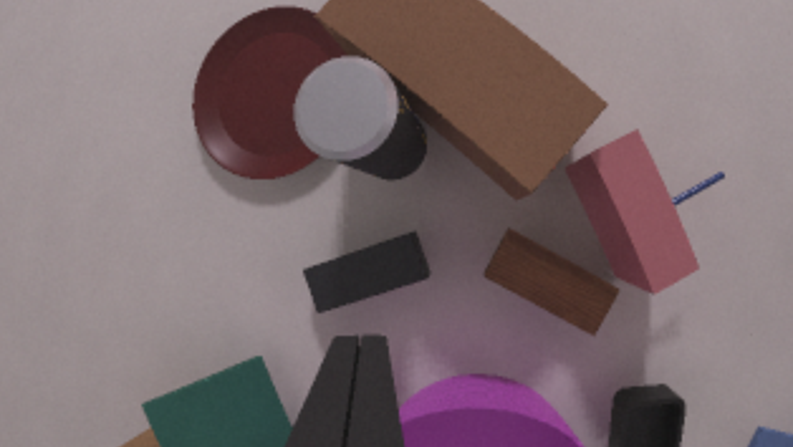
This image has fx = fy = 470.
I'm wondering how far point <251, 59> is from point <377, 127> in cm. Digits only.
21.2
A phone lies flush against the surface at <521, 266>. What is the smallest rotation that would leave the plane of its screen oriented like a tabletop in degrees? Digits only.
0
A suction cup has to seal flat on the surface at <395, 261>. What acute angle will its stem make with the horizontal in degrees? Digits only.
90
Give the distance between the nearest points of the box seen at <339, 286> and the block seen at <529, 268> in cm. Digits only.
3.9
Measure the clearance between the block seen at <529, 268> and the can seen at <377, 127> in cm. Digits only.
7.9
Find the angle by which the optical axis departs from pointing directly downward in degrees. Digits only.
10
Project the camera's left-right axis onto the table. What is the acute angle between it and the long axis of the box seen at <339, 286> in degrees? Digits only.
19
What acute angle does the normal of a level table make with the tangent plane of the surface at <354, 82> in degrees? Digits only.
90
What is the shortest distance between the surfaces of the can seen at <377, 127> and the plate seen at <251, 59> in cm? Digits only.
1.1
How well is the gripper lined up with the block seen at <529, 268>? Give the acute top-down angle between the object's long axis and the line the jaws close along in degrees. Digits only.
29
